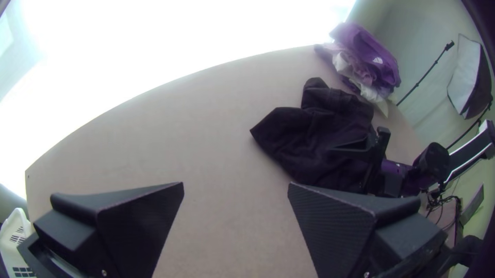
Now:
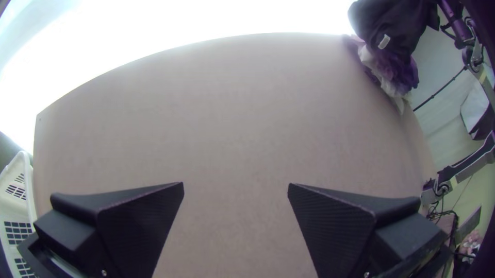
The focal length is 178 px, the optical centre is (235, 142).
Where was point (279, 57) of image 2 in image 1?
[246, 87]
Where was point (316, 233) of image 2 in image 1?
on the gripper
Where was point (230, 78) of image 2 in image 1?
[195, 123]
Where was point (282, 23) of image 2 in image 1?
[249, 45]
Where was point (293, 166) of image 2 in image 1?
[267, 207]
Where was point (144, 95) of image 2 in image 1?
[114, 152]
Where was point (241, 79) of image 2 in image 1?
[206, 122]
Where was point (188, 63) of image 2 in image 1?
[152, 112]
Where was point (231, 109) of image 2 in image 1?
[198, 158]
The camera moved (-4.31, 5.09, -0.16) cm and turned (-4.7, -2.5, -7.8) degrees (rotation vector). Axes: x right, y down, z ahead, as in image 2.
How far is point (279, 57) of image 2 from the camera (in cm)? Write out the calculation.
Match in image 1: (246, 87)
Lens distortion: too large to triangulate
Depth by eye ≈ 37.3 cm
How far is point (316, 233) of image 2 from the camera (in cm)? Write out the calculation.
Match in image 1: it moves with the camera, so can't triangulate
Depth by eye ≈ 7.3 cm
